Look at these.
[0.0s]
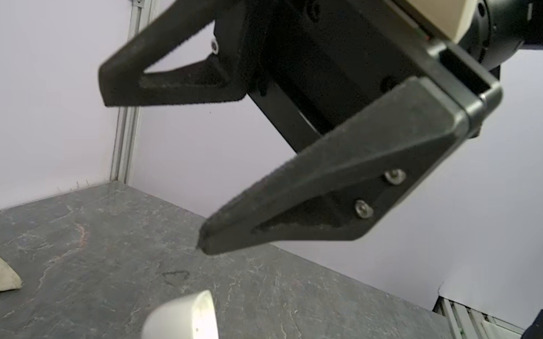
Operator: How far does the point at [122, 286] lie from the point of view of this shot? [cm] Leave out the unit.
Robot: 45.8
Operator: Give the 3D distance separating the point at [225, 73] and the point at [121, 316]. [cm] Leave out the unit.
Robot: 34.7
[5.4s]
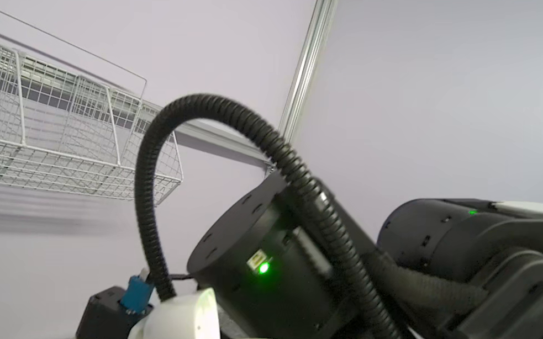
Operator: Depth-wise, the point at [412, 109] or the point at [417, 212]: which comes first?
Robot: point at [417, 212]
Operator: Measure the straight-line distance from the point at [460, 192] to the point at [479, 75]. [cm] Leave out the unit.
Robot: 22.0
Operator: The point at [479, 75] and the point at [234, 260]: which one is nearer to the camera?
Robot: point at [234, 260]
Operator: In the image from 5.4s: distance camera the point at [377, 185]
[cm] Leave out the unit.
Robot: 85.1
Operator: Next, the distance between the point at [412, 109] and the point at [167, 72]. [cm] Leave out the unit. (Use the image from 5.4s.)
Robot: 52.1
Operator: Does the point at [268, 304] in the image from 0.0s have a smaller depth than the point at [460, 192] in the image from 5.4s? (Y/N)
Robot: Y.
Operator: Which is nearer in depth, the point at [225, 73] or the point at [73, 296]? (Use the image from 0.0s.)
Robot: point at [225, 73]
